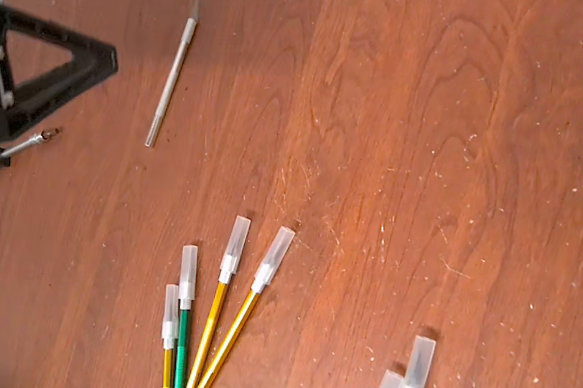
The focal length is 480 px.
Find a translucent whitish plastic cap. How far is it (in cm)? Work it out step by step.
Pixel: (284, 233)
Opposite edges: (256, 292), (288, 228)
Size in the image = √((288 − 256)² + (292 − 228)²) = 72 px
Real size ≈ 4.8 cm
Distance from the camera = focal length × real size ÷ size in the image = 480 × 4.8 ÷ 72 = 32.0 cm
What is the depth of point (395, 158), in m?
0.316
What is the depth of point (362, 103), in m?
0.335
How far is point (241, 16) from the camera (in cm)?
40.6
